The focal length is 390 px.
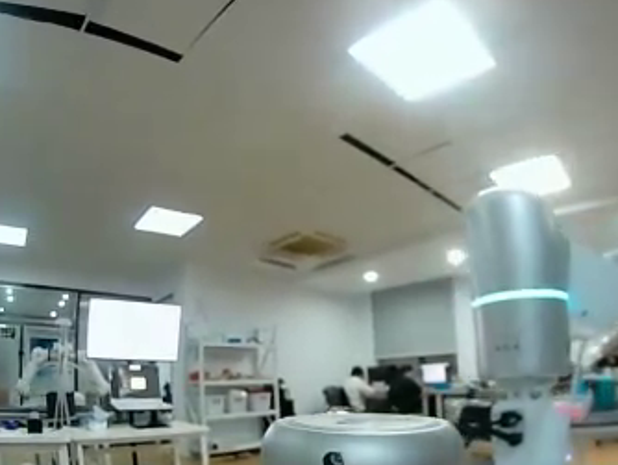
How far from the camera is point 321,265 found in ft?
18.03

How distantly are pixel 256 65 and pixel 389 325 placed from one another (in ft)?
16.19

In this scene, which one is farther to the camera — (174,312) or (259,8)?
(174,312)

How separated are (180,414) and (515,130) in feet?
15.97

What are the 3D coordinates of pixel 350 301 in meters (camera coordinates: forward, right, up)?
(6.516, 0.700, -1.153)

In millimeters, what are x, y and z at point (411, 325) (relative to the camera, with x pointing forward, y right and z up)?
(5802, 1588, -1416)

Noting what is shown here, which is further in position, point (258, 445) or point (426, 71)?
point (258, 445)

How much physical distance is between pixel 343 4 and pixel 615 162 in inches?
103.06

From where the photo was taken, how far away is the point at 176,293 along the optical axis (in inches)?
205.47

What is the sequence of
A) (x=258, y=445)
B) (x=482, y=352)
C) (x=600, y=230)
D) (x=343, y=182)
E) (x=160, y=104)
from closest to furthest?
(x=482, y=352)
(x=160, y=104)
(x=343, y=182)
(x=600, y=230)
(x=258, y=445)

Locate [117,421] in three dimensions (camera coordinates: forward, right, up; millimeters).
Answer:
(1969, -1204, -1039)

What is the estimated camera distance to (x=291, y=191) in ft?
11.66

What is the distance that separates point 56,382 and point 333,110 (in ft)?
9.03

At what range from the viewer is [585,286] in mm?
332

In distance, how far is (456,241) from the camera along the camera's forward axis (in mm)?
4541

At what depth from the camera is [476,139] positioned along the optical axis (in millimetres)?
2713

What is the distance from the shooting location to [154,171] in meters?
3.05

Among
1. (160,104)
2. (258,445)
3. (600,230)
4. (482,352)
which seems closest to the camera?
(482,352)

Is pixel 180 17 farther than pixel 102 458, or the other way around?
pixel 102 458

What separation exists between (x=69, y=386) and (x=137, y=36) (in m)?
2.38

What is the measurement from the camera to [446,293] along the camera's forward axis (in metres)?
5.57

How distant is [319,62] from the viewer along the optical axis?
208.6 cm

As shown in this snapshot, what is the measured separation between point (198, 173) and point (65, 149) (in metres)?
1.14
